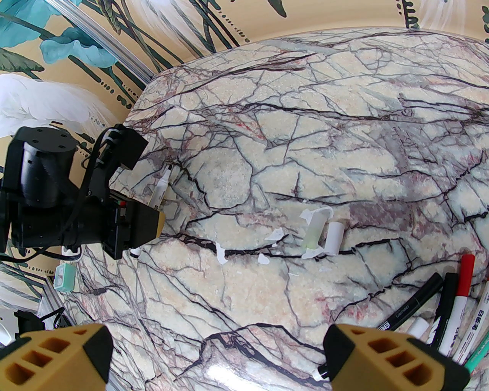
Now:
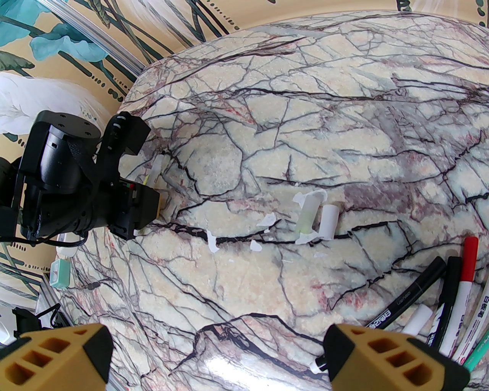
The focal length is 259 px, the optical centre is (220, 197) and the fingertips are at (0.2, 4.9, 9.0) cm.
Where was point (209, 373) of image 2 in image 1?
[214, 379]
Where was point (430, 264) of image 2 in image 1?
[428, 279]
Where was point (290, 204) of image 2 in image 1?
[297, 219]
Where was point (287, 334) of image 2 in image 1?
[292, 343]
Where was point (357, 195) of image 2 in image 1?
[361, 213]
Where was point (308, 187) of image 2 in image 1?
[316, 204]
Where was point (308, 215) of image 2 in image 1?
[315, 231]
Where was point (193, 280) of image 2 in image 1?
[201, 290]
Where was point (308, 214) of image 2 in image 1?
[315, 230]
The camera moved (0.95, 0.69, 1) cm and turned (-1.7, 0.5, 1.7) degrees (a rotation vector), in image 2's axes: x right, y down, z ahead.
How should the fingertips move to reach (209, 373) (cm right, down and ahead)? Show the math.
In image 1: (214, 379)
Lens distortion: small
With the camera's turn undone = (214, 379) rotated by (1.7, -0.5, -1.7) degrees = (217, 368)
Parallax in x = 217 - 209 = 8 px, too small to triangulate
Estimated depth ≈ 22.9 cm
Right of the camera ≈ -1.2 cm
Down from the camera ≈ 19.0 cm
Offset = (right, down, depth) - fingertips = (-1.2, 19.0, 22.9) - (0.2, 4.9, 9.0) = (-1.4, 14.1, 13.9) cm
Between the fingers? no
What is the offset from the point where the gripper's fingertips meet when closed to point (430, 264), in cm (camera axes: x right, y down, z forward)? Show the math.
In image 1: (428, 279)
Lens distortion: small
With the camera's turn undone = (428, 279) rotated by (1.7, -0.5, -1.7) degrees = (425, 264)
Parallax in x = 425 - 430 = -5 px, too small to triangulate
Estimated depth ≈ 14.8 cm
Right of the camera ≈ 17.3 cm
Down from the camera ≈ 5.5 cm
Offset = (right, down, depth) - fingertips = (17.3, 5.5, 14.8) - (0.2, 4.9, 9.0) = (17.1, 0.6, 5.8) cm
Between the fingers? no
